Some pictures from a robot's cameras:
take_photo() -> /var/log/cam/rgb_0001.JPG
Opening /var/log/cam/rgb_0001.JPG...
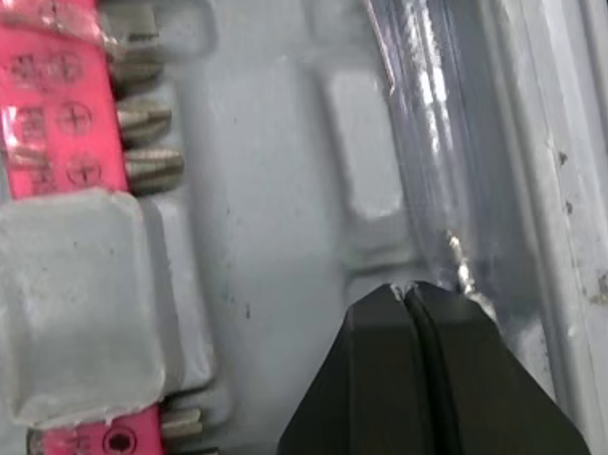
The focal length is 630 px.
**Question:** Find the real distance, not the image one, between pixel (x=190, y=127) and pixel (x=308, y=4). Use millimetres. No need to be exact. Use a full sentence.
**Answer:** Pixel (x=308, y=4) lies at a distance from pixel (x=190, y=127) of about 29 mm.

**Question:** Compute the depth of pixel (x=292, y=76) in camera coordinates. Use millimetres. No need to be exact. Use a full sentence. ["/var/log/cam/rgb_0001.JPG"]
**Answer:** Measured from the camera, pixel (x=292, y=76) is 107 mm away.

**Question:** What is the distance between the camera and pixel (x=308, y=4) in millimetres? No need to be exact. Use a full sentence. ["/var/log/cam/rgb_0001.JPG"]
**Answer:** Pixel (x=308, y=4) lies at roughly 108 mm from the camera.

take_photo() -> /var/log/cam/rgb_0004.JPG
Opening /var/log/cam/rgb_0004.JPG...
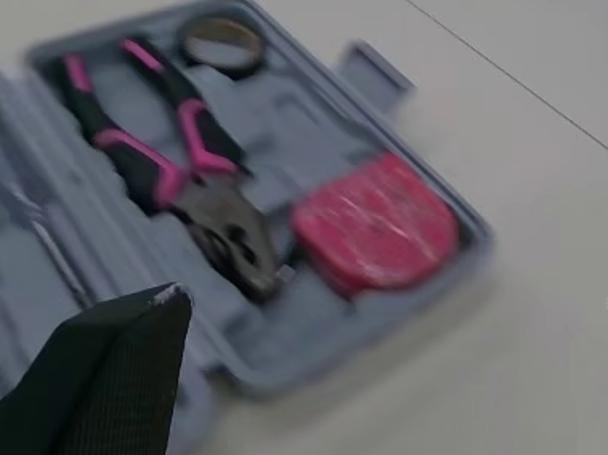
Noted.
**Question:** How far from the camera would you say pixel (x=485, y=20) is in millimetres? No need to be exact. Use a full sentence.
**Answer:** Seen from the camera, pixel (x=485, y=20) lies at a depth of 373 mm.

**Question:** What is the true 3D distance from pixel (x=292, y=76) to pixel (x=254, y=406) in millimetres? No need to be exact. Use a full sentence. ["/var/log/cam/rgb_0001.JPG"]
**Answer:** The 3D distance between pixel (x=292, y=76) and pixel (x=254, y=406) comes to 55 mm.

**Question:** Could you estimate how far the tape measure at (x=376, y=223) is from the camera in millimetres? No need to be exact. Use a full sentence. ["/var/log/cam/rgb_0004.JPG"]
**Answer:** The distance between the lens and the tape measure at (x=376, y=223) is 240 mm.

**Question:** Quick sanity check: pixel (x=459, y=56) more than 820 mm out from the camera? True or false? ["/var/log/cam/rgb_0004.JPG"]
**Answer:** false

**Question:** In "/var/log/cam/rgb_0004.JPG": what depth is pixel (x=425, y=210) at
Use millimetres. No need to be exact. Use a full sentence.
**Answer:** The distance between the lens and pixel (x=425, y=210) is 246 mm.

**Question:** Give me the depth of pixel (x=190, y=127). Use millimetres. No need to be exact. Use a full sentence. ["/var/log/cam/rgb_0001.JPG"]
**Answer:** The range from the camera to pixel (x=190, y=127) is 104 mm.

